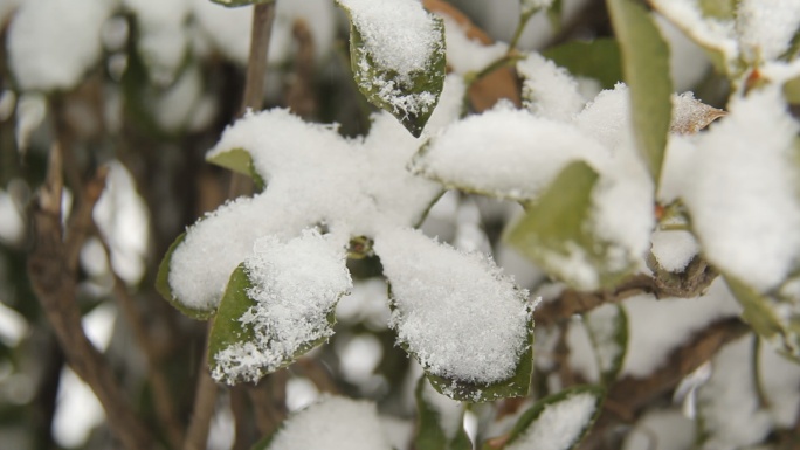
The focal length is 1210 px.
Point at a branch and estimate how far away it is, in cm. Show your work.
Location: (627, 290)
Edge pixels: (533, 313), (716, 271)
Size in pixels = sqrt((716 - 533)**2 + (313 - 271)**2) = 188 px
Real size ~ 4.8 cm
Depth = focal length * real size / size in pixels = 1210 * 4.8 / 188 = 30.9 cm
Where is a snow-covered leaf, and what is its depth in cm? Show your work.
Location: (503, 152)
Edge pixels: (412, 161), (599, 145)
Size in pixels = sqrt((599 - 412)**2 + (161 - 145)**2) = 188 px
Real size ~ 3.8 cm
Depth = focal length * real size / size in pixels = 1210 * 3.8 / 188 = 24.5 cm
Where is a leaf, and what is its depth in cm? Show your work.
Location: (457, 317)
Edge pixels: (387, 230), (521, 395)
Size in pixels = sqrt((521 - 387)**2 + (395 - 230)**2) = 213 px
Real size ~ 5.0 cm
Depth = focal length * real size / size in pixels = 1210 * 5.0 / 213 = 28.4 cm
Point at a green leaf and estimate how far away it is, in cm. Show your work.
Location: (247, 336)
Edge pixels: (220, 302), (276, 369)
Size in pixels = sqrt((276 - 220)**2 + (369 - 302)**2) = 87 px
Real size ~ 2.0 cm
Depth = focal length * real size / size in pixels = 1210 * 2.0 / 87 = 27.8 cm
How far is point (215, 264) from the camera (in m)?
0.299
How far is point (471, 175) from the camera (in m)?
0.245
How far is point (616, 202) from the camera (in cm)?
23.3
